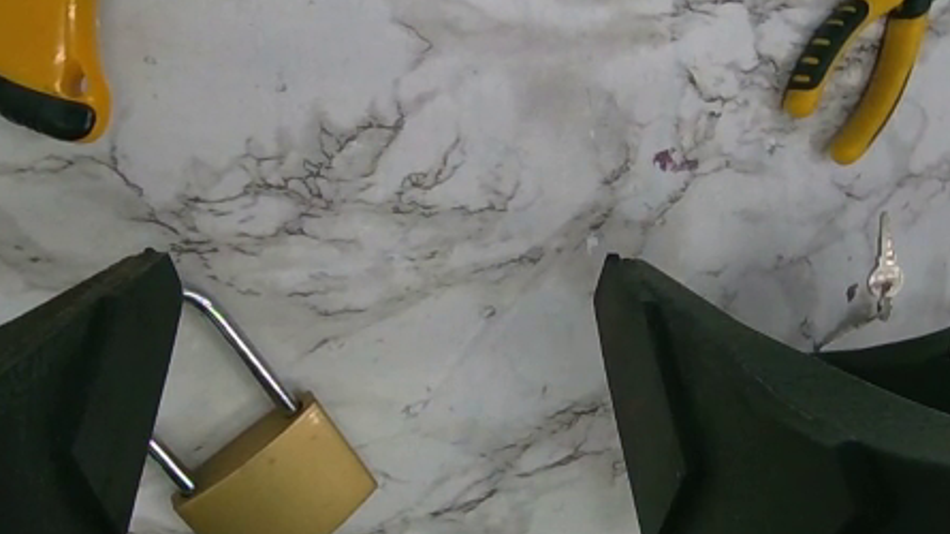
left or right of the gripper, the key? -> Right
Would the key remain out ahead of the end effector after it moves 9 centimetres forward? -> Yes
